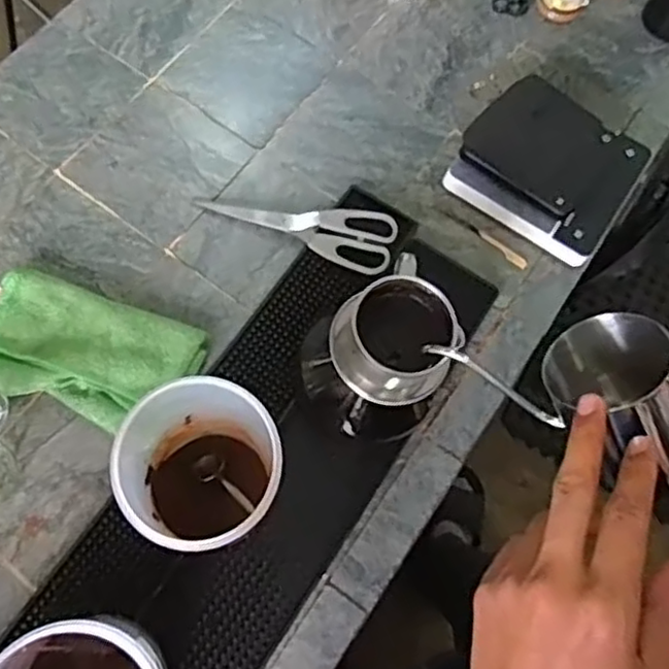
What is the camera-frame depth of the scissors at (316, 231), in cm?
69.2
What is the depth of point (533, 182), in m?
0.68
